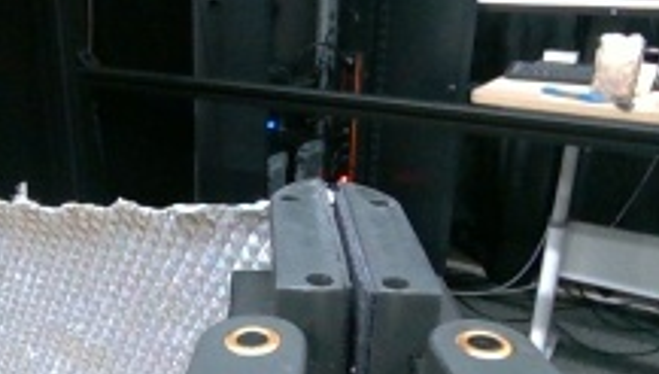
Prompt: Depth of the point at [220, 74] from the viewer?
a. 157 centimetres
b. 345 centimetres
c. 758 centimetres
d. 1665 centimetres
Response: a

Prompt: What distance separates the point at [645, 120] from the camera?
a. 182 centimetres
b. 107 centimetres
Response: b

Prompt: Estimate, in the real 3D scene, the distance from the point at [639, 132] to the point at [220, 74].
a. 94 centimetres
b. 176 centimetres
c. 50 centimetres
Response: a

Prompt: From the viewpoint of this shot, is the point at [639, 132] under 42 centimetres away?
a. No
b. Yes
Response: a

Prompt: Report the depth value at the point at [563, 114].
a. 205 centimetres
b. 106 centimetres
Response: b

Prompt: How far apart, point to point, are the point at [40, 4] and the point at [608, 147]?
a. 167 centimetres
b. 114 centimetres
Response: b

